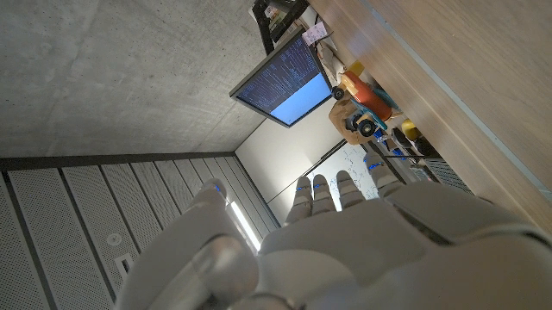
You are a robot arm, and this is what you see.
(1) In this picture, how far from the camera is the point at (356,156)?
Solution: 200.9 centimetres.
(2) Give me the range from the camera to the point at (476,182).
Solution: 44.5 centimetres.
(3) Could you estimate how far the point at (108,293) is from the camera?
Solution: Roughly 103.2 centimetres.
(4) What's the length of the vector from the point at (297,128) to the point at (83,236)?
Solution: Roughly 212.8 centimetres.
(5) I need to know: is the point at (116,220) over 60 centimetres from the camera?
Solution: Yes.
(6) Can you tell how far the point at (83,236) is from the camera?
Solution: 109.0 centimetres.
